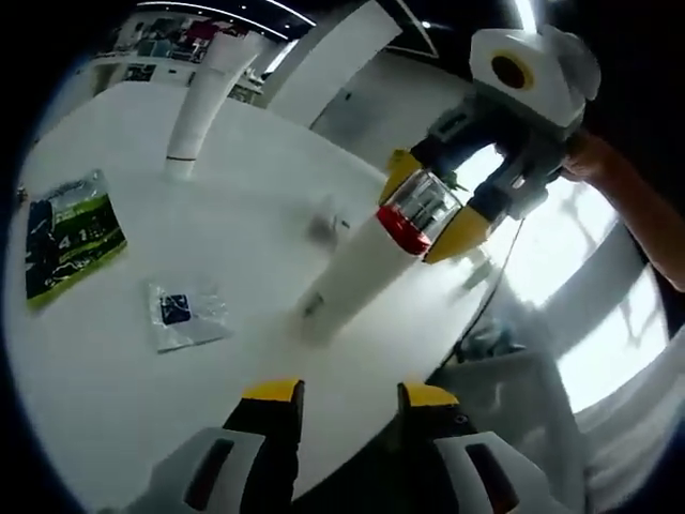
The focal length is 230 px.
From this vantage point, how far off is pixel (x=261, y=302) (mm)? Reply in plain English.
From where the picture was taken, pixel (x=261, y=302) is about 189 mm away.
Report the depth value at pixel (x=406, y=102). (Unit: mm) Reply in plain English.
The depth of pixel (x=406, y=102) is 2164 mm.
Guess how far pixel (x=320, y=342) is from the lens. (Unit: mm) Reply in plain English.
Pixel (x=320, y=342) has a depth from the camera of 204 mm.
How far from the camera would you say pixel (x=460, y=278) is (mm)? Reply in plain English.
The camera's distance to pixel (x=460, y=278) comes out to 824 mm.
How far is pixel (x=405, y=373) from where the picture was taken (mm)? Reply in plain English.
The estimated depth of pixel (x=405, y=373) from the camera is 250 mm.
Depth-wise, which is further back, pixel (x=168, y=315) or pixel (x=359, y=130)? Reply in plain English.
Of the two, pixel (x=168, y=315) and pixel (x=359, y=130), the farther is pixel (x=359, y=130).
